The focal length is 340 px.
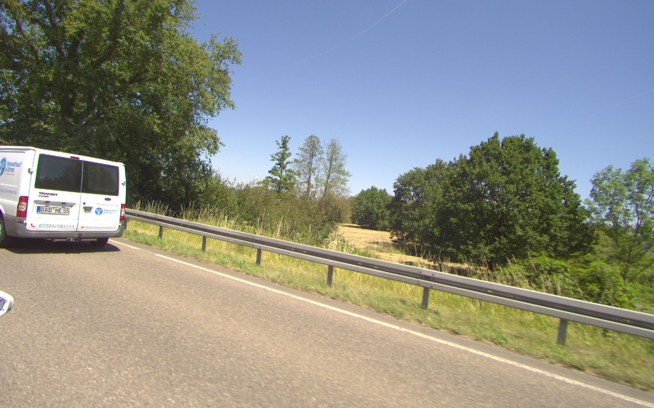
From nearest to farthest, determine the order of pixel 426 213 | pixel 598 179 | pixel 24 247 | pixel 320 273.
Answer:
pixel 24 247
pixel 320 273
pixel 598 179
pixel 426 213

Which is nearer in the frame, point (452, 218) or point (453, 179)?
point (452, 218)

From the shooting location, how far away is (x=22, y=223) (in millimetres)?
5685

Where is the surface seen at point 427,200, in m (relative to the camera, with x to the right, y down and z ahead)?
(14.82, -1.76, 50.01)

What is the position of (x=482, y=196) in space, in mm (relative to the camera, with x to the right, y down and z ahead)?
(13120, -1382, 28604)

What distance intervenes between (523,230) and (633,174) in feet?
33.0

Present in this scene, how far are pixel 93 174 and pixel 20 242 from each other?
2.88 meters

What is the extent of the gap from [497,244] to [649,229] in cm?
994

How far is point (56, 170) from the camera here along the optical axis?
5379 millimetres

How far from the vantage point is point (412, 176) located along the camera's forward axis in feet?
198

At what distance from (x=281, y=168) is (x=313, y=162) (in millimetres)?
9489

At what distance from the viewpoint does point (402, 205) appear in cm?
6106

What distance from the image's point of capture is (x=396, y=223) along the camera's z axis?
5919 centimetres

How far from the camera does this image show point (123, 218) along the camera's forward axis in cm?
674

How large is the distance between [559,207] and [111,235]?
31179 mm

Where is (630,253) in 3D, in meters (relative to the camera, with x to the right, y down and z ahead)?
(23.28, 3.00, 25.89)

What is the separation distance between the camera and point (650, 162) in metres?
24.3

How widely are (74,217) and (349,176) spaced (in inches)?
2085

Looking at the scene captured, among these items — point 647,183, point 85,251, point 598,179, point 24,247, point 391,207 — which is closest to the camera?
point 24,247

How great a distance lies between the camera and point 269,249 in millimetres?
7695

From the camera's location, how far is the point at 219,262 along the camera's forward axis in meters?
7.72

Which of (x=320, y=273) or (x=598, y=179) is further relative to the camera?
(x=598, y=179)

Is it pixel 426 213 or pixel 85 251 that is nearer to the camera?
pixel 85 251
